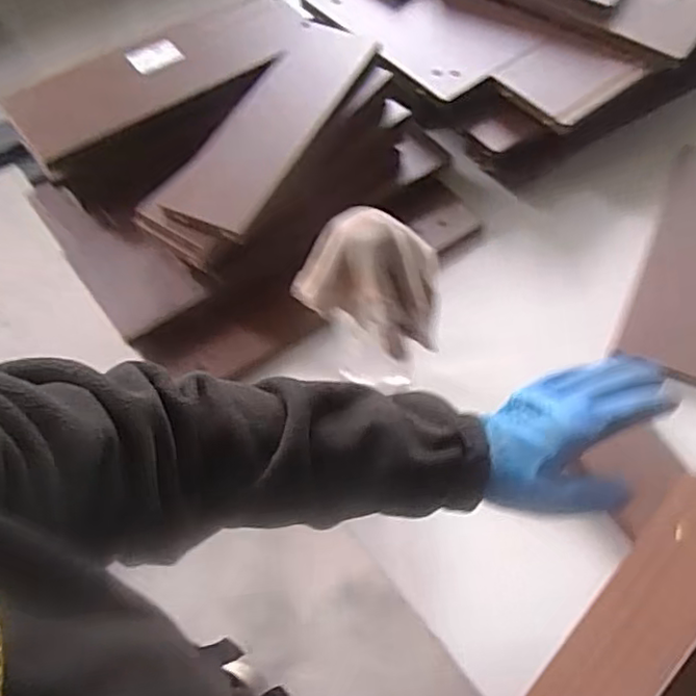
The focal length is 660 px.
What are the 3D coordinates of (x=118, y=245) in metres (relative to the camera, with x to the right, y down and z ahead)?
(-0.288, -0.123, 0.895)

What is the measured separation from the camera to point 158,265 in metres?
0.888

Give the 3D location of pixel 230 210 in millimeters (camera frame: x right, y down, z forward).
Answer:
(-130, -151, 801)

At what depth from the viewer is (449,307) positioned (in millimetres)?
888

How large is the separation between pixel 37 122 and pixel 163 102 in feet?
0.501

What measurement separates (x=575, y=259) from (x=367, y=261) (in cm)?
39.8

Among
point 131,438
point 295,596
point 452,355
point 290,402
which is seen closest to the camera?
point 131,438

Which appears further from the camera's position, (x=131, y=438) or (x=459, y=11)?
(x=459, y=11)

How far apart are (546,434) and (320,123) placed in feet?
1.785

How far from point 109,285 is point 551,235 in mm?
587

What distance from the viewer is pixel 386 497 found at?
44.6 cm

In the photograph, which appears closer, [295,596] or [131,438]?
[131,438]

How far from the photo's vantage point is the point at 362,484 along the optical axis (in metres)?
0.442

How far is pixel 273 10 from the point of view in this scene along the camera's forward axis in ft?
3.217

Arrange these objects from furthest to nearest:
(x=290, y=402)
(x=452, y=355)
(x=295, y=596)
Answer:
(x=295, y=596)
(x=452, y=355)
(x=290, y=402)

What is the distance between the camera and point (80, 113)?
2.956 ft

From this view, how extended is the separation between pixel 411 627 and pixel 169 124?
111.5 cm

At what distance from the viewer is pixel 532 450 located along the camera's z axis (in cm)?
44.2

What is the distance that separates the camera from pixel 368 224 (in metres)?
0.598

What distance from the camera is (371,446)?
433 millimetres

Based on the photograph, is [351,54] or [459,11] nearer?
[351,54]

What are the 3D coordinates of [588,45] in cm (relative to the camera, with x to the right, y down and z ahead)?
(34.6, -42.1, 96.9)

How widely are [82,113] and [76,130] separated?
2.2cm
